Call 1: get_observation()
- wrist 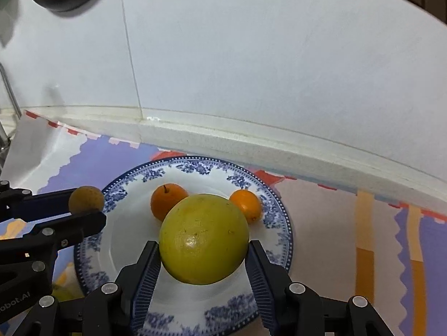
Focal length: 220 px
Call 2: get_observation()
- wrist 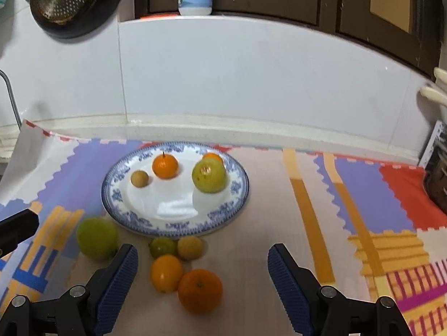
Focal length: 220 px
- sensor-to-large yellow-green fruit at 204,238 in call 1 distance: 10.3 cm
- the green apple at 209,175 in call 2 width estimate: 4.7 cm
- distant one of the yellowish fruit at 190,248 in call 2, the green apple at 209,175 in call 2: the green apple
